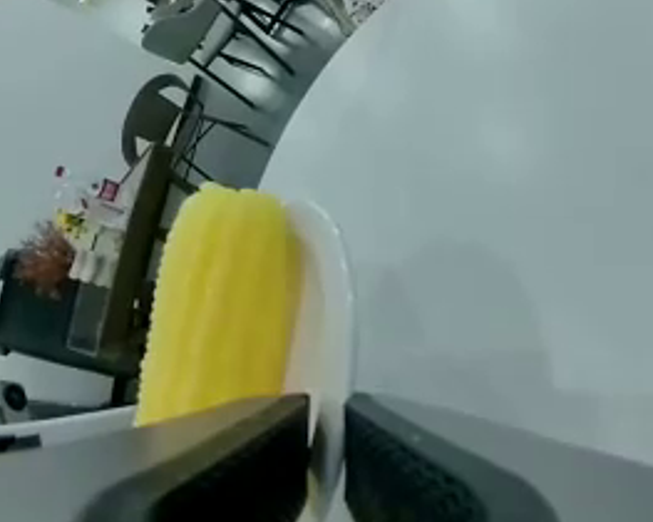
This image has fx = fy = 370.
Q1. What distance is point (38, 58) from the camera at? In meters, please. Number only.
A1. 2.39

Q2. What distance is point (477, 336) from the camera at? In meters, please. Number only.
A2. 0.17

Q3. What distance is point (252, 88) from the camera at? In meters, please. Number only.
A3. 2.28

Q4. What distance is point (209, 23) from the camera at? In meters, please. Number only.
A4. 1.63

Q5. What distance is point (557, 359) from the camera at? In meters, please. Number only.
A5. 0.14

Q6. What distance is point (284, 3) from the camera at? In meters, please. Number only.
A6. 2.21

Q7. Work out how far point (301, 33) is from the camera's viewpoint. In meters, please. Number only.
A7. 2.02

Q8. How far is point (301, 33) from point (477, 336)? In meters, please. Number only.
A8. 2.34

